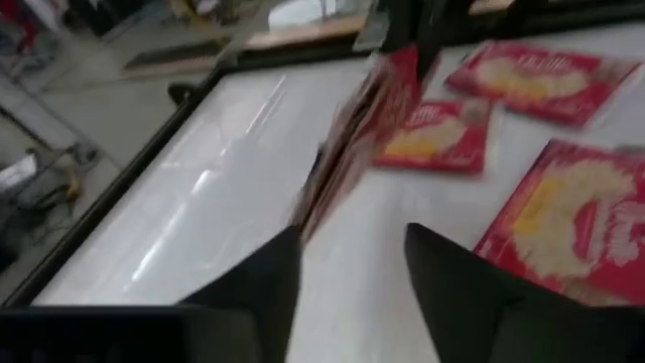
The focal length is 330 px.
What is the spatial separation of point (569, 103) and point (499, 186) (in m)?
0.122

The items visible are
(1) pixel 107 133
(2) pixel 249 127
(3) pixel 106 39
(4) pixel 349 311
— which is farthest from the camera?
(3) pixel 106 39

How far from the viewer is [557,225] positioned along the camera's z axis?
0.245 meters

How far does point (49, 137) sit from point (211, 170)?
3.220 metres

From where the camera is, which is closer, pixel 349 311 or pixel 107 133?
pixel 349 311

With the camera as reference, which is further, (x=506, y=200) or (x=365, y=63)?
(x=365, y=63)

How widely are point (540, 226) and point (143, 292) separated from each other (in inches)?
15.03

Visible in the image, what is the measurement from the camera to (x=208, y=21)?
13.623ft

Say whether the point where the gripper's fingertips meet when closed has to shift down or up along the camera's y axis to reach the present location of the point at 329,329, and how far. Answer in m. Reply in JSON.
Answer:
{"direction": "down", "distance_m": 0.097}

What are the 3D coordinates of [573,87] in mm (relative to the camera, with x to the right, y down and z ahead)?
(260, -102, 337)

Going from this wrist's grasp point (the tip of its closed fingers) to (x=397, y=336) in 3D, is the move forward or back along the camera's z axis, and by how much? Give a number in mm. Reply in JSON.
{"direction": "forward", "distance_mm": 134}

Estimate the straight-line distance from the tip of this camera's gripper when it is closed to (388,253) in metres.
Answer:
0.191

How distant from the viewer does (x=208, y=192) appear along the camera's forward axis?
0.427 metres

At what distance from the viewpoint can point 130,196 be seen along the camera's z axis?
1.564 ft

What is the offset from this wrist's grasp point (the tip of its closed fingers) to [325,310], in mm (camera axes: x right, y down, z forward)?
(-10, 86, 164)

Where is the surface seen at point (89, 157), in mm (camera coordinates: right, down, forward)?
(-1923, -219, 2635)

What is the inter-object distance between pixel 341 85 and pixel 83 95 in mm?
4343

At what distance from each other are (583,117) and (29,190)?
321.2 cm

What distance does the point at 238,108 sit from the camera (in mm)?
557

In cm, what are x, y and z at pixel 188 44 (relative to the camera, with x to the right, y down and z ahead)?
(-156.1, -160.2, 371.9)

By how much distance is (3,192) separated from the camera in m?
2.270

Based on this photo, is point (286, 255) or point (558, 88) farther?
point (558, 88)

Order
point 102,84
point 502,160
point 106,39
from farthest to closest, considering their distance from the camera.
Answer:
point 106,39, point 102,84, point 502,160

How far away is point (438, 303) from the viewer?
82 millimetres

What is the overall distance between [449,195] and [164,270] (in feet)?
1.023

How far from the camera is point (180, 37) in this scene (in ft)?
13.193

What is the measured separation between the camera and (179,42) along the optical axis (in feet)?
12.671
